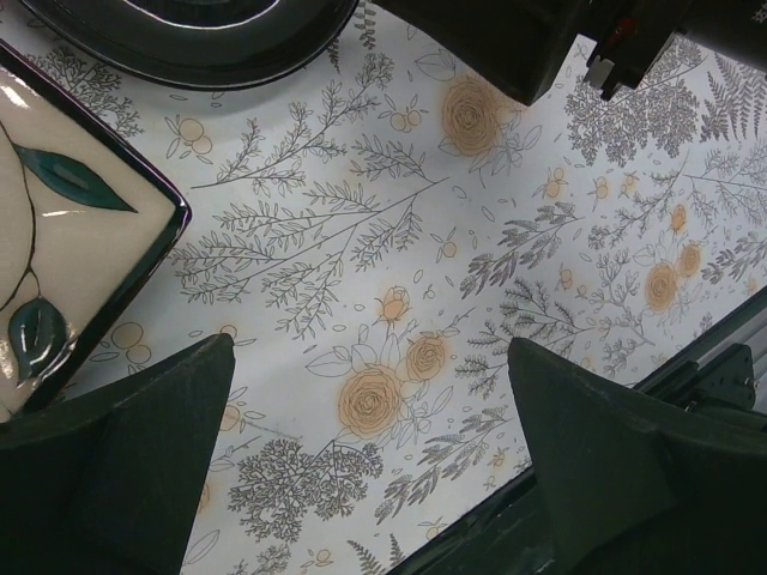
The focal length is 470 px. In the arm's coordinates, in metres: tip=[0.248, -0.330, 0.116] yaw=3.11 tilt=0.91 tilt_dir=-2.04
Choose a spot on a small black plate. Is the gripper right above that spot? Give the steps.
Small black plate: at (195, 44)
Where the gripper would land: (279, 313)
Gap right in the picture ≈ -0.042 m
Gap up in the picture ≈ 0.109 m
Picture right, in the arm's axes = (cos(yaw), sin(yaw)) = (cos(3.11), sin(3.11)) = (-1.000, 0.032)
Picture up, in the arm's axes = (-sin(yaw), cos(yaw)) = (-0.032, -1.000)
Move = gap right * picture right + gap up * picture up = -0.042 * (-1.000, 0.032) + 0.109 * (-0.032, -1.000) = (0.039, -0.110) m
Goal = tip + move = (0.248, -0.330) + (0.039, -0.110) = (0.287, -0.440) m
Length of the move = sqrt(0.039^2 + (-0.110)^2) = 0.117 m
Lined up (within 0.02 m)? 0.117 >= 0.02, so no
